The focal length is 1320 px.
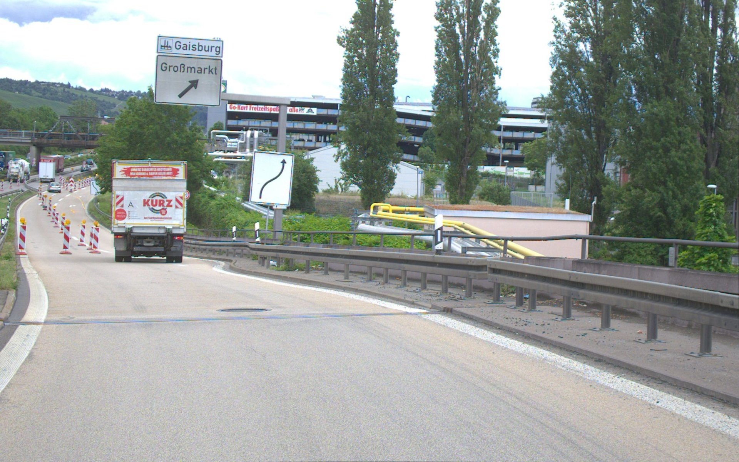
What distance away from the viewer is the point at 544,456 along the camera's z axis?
8013 millimetres

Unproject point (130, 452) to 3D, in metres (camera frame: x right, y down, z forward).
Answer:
(-1.47, 1.40, 8.21)

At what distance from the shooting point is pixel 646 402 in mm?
10071

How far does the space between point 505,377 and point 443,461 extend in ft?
12.8

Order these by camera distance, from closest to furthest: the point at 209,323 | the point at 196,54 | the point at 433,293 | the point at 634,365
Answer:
the point at 634,365 < the point at 209,323 < the point at 433,293 < the point at 196,54

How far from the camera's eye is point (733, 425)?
29.5 feet

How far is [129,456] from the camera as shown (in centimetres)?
814

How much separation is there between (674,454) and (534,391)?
9.17 feet

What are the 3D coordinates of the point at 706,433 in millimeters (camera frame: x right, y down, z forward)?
(2253, 1365, 8762)

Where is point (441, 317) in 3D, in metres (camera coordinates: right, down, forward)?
(1.01, 1.22, 17.91)

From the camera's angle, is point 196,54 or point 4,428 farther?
point 196,54

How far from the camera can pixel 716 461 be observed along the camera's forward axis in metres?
7.80

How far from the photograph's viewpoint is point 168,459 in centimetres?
805

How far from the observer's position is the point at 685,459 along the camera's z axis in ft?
25.7

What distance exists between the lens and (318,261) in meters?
32.9

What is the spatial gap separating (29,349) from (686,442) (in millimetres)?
8129

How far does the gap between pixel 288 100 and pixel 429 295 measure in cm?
3431

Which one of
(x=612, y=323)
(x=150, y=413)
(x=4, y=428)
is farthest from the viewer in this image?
(x=612, y=323)

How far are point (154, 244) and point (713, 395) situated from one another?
36.6 metres

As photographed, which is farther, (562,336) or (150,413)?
(562,336)

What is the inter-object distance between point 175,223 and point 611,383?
3495cm

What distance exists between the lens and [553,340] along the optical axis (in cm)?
1452

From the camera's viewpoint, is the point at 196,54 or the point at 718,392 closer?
the point at 718,392
